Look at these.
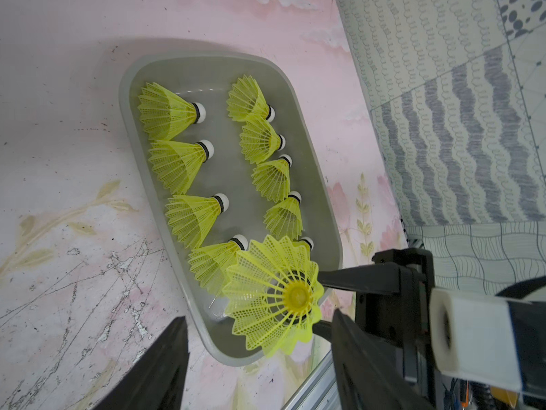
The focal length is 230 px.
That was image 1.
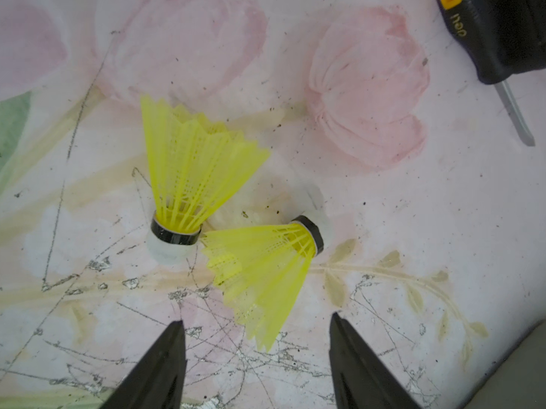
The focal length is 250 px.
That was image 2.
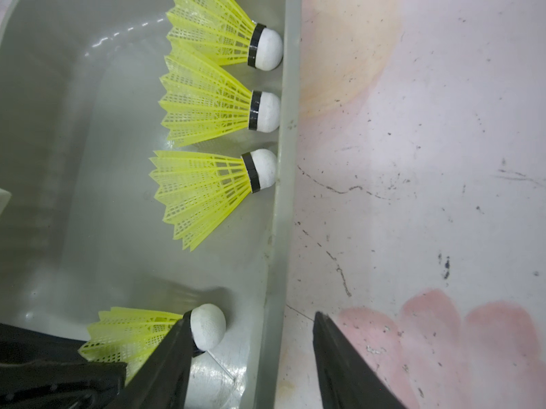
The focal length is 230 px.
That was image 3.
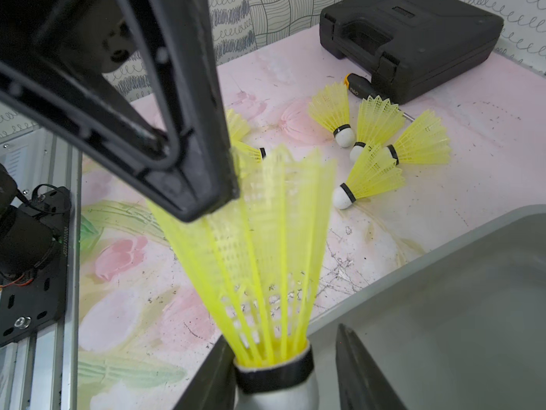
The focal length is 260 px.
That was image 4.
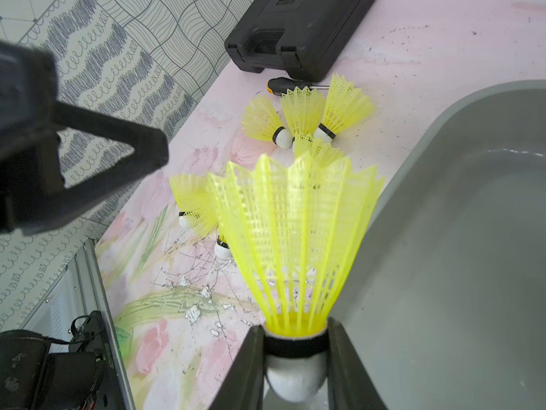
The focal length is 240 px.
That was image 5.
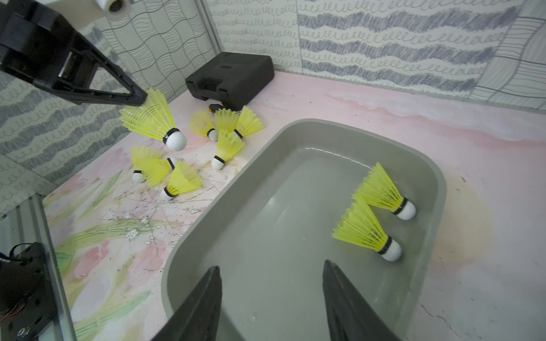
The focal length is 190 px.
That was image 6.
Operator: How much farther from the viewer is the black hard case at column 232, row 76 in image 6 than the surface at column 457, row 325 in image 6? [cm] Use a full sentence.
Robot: Behind the surface at column 457, row 325 in image 6, at a greater camera distance, sits the black hard case at column 232, row 76 in image 6, by 33.4 cm.
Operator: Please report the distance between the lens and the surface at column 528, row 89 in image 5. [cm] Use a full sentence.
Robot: By my estimate, the surface at column 528, row 89 in image 5 is 16.0 cm from the camera.
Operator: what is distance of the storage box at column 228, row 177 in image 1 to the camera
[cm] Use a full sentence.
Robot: The picture puts the storage box at column 228, row 177 in image 1 at a depth of 34.4 cm.
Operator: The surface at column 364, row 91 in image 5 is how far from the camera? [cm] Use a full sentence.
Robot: The scene depth at the surface at column 364, row 91 in image 5 is 32.2 cm.
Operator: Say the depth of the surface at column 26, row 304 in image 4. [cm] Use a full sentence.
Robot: Along the camera's viewing axis, the surface at column 26, row 304 in image 4 is 31.4 cm out.
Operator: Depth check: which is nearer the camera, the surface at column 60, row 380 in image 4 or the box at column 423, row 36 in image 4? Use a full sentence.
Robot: Between the surface at column 60, row 380 in image 4 and the box at column 423, row 36 in image 4, the one closer to the camera is the surface at column 60, row 380 in image 4.
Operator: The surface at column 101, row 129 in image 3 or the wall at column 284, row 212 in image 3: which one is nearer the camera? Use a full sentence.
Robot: The nearer to the camera, of the surface at column 101, row 129 in image 3 and the wall at column 284, row 212 in image 3, is the wall at column 284, row 212 in image 3.
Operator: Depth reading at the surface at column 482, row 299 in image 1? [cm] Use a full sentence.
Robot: From where the picture was taken, the surface at column 482, row 299 in image 1 is about 10.3 cm away.
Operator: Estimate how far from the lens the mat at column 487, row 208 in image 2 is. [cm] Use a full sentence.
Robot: By my estimate, the mat at column 487, row 208 in image 2 is 23.8 cm from the camera.
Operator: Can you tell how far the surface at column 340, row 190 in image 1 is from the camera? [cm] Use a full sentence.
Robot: Seen from the camera, the surface at column 340, row 190 in image 1 lies at a depth of 51.0 cm.
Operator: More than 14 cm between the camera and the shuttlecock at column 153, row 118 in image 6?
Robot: yes
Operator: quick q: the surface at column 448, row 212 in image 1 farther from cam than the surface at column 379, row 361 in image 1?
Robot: yes
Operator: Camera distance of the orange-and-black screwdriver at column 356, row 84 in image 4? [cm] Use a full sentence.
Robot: The estimated depth of the orange-and-black screwdriver at column 356, row 84 in image 4 from the camera is 40.0 cm.
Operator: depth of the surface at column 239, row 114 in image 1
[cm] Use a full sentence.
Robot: In camera coordinates, the surface at column 239, row 114 in image 1 has a depth of 35.1 cm.
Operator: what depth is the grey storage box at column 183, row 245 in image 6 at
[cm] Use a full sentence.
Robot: Seen from the camera, the grey storage box at column 183, row 245 in image 6 lies at a depth of 26.6 cm.
